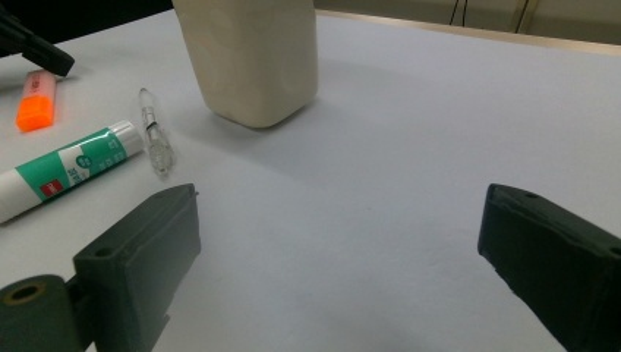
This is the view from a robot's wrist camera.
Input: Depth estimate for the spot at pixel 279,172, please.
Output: 0.21 m.
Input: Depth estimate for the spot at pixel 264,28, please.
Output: 0.20 m.
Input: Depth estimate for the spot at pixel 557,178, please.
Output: 0.19 m.
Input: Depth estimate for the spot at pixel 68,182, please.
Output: 0.20 m.
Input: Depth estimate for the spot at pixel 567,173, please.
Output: 0.19 m.
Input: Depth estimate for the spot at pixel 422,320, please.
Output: 0.13 m.
